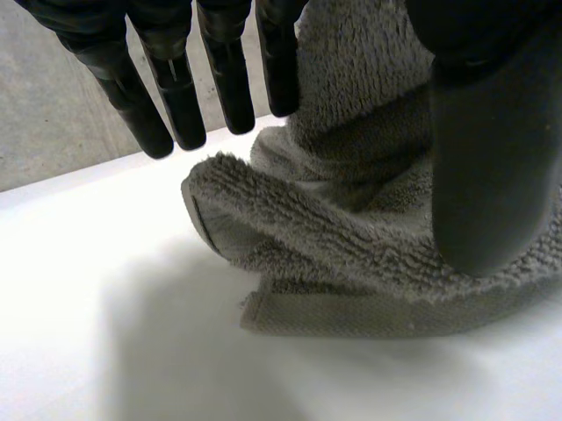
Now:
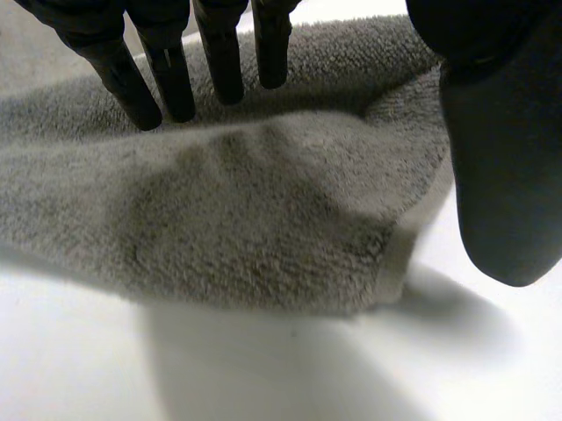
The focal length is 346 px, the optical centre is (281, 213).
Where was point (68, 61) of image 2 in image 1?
[19, 165]
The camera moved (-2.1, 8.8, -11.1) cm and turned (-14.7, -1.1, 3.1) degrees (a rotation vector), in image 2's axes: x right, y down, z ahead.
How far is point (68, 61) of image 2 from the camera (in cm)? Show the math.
In image 1: (19, 165)
Lens distortion: small
Without the rotation = (19, 165) rotated by (14.7, 1.1, -3.1) degrees = (8, 86)
Disparity in x = 8 - 68 = -60 px
Pixels from centre = 8 - 281 = -273 px
Depth = (focal length · move right - pixels from centre · move ahead) / disparity = (346 · (-2.1) - (-273) · (-11.1)) / (-60) = (-726.6 - 3030.3) / (-60) = -3756.9 / (-60) = 62.6 cm
